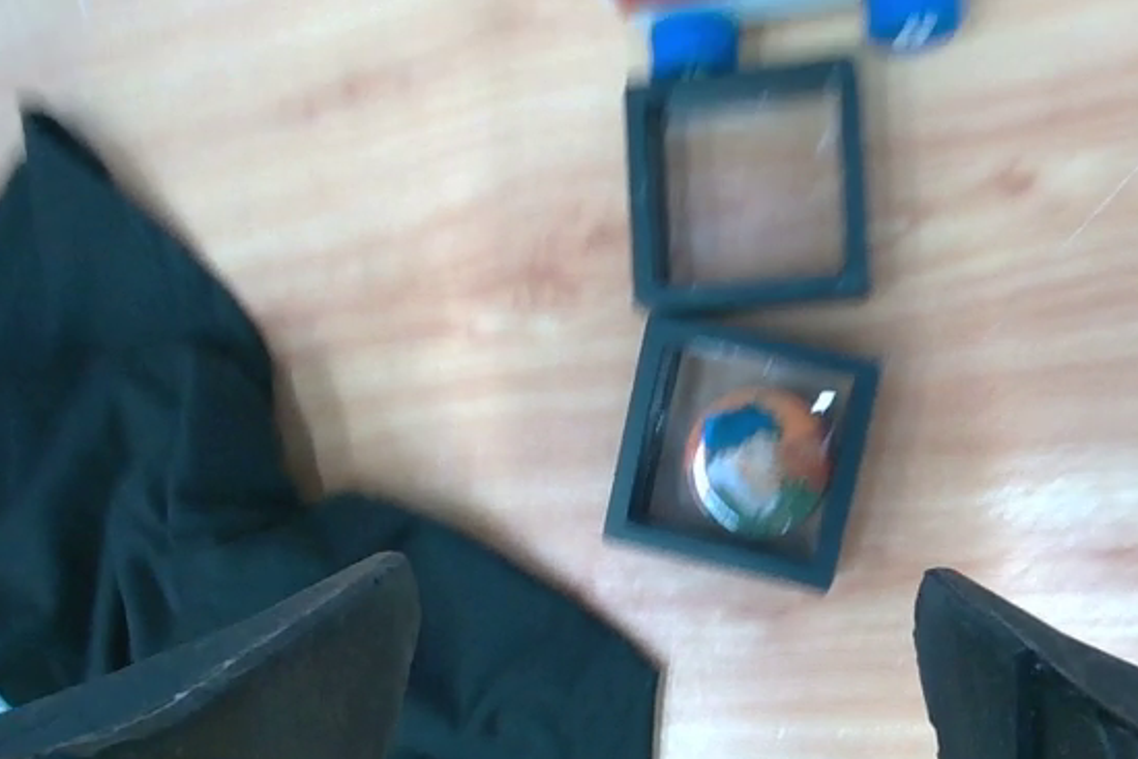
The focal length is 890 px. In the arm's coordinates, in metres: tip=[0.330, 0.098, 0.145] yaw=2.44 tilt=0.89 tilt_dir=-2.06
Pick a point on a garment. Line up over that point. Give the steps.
Garment: pixel (81, 518)
Where the gripper would land: (780, 524)
Offset right in the picture ≈ -0.231 m
Offset up in the picture ≈ 0.000 m
Picture right, in the arm's axes = (cos(yaw), sin(yaw)) = (cos(2.44), sin(2.44)) = (-0.764, 0.645)
Picture up, in the arm's axes = (-sin(yaw), cos(yaw)) = (-0.645, -0.764)
Move = offset right * picture right + offset up * picture up = -0.231 * (-0.764, 0.645) + 0.000 * (-0.645, -0.764) = (0.176, -0.149) m
New position = tip + move = (0.330, 0.098) + (0.176, -0.149) = (0.506, -0.051) m
Distance to move = sqrt(0.176^2 + (-0.149)^2) = 0.231 m
Lined up before moving (within 0.02 m)? 0.231 >= 0.02, so no
